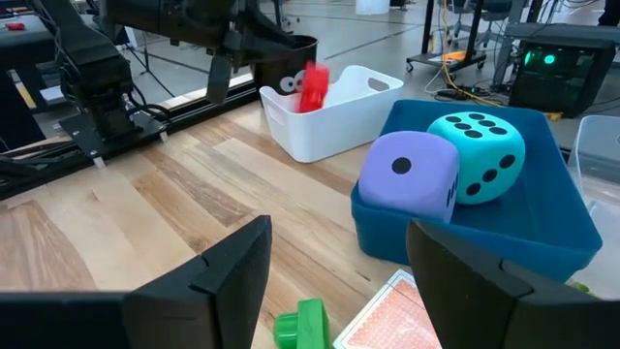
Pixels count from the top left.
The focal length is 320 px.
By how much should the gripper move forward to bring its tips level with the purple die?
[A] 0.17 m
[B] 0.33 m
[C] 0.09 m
[A]
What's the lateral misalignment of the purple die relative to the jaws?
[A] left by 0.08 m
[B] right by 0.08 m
[B]
